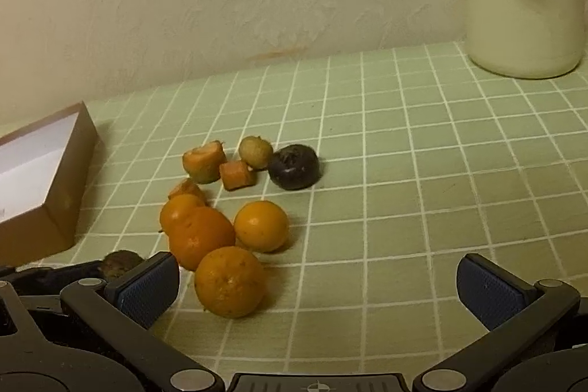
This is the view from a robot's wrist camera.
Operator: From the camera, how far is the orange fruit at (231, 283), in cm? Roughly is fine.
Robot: The orange fruit at (231, 283) sits 22 cm from the camera.
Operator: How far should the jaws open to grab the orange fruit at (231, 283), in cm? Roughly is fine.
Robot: To grasp the orange fruit at (231, 283), the gripper must open about 4 cm.
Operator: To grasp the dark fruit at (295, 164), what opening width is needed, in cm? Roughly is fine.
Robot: The breadth of the dark fruit at (295, 164) is about 4 cm.
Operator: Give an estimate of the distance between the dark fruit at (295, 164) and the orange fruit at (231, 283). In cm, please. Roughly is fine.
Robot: The dark fruit at (295, 164) and the orange fruit at (231, 283) sit about 12 cm from each other.
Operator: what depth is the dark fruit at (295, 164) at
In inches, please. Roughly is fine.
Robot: Relative to the camera, the dark fruit at (295, 164) sits at a depth of 12 in.
